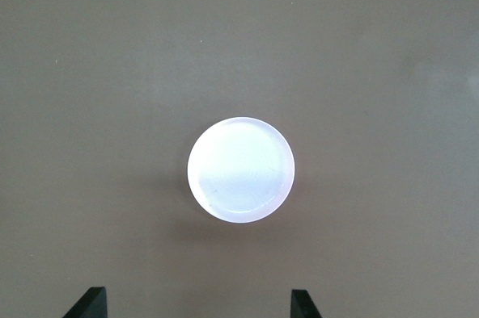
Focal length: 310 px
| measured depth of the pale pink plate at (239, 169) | 55 centimetres |
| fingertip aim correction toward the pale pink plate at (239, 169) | 5 centimetres to the right and 4 centimetres up |
